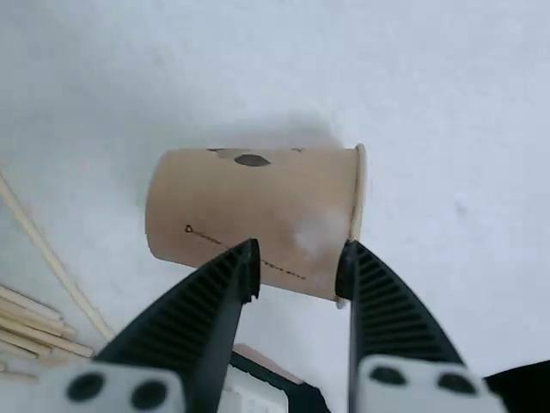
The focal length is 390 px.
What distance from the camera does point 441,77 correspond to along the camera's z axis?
18.3 centimetres

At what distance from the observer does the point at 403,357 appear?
83 mm

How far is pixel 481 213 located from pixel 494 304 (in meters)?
0.06

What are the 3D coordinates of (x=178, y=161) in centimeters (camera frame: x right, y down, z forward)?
(-4.6, -2.0, 17.2)

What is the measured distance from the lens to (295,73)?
186 millimetres

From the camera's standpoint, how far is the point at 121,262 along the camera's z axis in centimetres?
23.7

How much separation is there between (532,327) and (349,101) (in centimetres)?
18.4

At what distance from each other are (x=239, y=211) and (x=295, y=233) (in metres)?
0.03

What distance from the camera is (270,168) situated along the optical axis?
157 mm

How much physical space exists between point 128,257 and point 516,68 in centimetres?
22.9

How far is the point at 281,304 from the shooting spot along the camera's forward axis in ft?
0.80

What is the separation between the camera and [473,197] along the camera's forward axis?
207 millimetres

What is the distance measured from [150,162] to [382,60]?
12.8cm

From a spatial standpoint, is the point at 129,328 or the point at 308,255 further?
the point at 308,255

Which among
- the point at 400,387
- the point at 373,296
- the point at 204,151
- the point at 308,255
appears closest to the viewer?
the point at 400,387

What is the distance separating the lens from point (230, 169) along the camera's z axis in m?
0.16

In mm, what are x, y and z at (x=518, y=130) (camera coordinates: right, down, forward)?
(116, -38, 191)

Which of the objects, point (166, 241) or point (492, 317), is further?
point (492, 317)

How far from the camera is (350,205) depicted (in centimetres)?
14.5

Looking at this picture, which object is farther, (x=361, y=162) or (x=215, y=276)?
(x=361, y=162)

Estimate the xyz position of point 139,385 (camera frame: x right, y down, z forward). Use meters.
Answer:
(-0.027, 0.034, 0.074)

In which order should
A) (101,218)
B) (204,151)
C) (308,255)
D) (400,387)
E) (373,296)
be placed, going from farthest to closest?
1. (101,218)
2. (204,151)
3. (308,255)
4. (373,296)
5. (400,387)

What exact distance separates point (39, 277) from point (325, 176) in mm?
200
